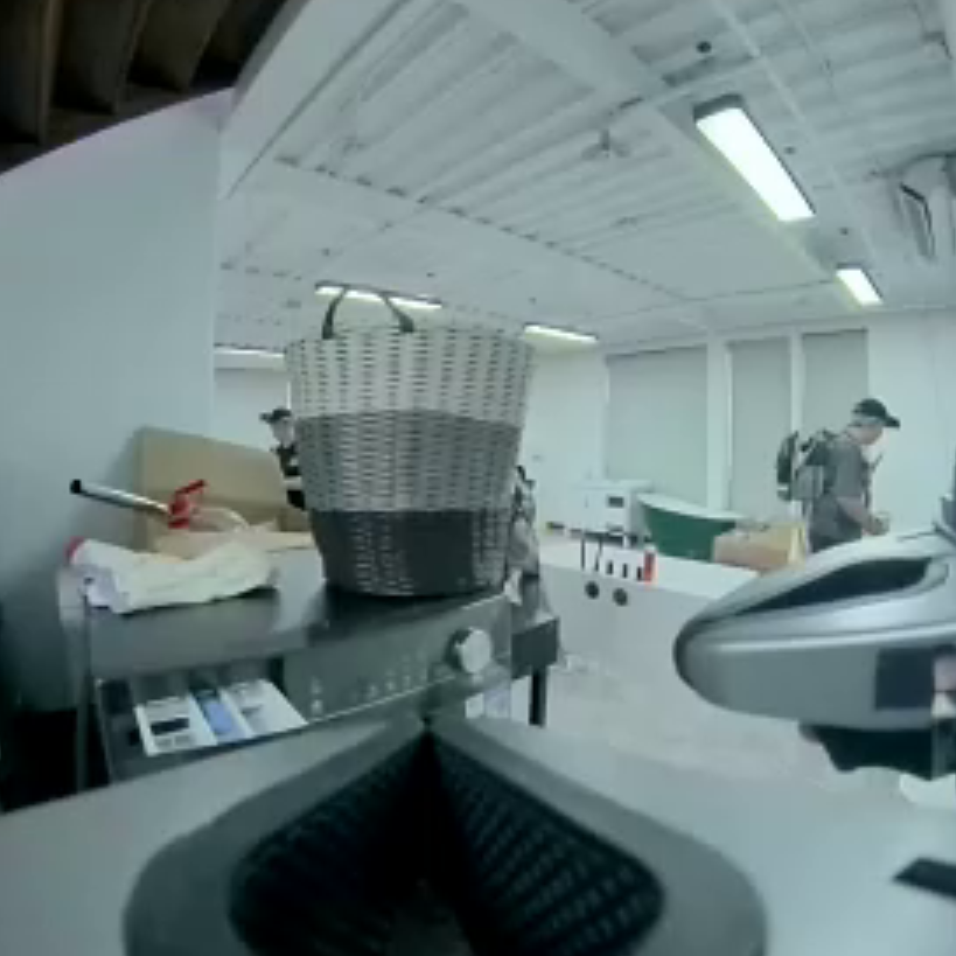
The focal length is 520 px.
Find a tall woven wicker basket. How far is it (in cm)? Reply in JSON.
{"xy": [407, 418], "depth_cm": 75.9}
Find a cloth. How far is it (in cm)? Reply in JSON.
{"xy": [120, 579], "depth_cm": 72.4}
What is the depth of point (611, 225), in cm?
335.6
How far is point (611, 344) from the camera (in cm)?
554.0
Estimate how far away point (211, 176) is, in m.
1.931
